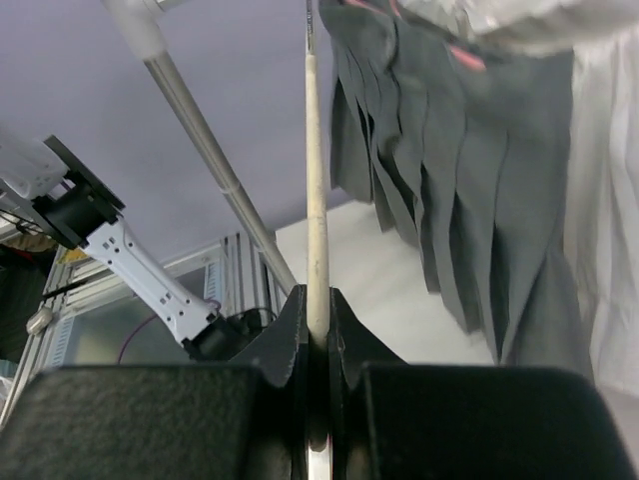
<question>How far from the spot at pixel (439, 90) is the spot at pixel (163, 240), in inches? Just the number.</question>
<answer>29.2</answer>
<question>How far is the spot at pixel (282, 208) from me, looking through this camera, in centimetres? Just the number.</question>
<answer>84.9</answer>
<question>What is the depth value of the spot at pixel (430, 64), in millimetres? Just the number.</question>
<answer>256</answer>
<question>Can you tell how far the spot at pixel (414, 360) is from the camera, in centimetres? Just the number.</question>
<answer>58.8</answer>
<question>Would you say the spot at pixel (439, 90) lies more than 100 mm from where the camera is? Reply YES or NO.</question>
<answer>YES</answer>
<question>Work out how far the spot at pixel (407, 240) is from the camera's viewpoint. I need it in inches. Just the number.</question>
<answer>23.8</answer>
